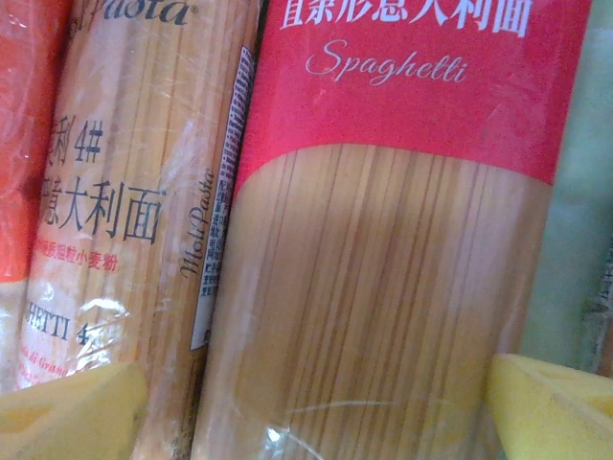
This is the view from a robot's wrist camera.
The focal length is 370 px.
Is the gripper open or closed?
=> The gripper is open.
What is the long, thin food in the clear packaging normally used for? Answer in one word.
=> Eating
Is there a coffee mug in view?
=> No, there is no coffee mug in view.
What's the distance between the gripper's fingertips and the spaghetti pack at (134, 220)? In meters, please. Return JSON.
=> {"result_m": 0.063}
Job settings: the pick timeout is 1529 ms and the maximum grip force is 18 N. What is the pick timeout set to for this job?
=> The pick timeout is set to 1529 ms.
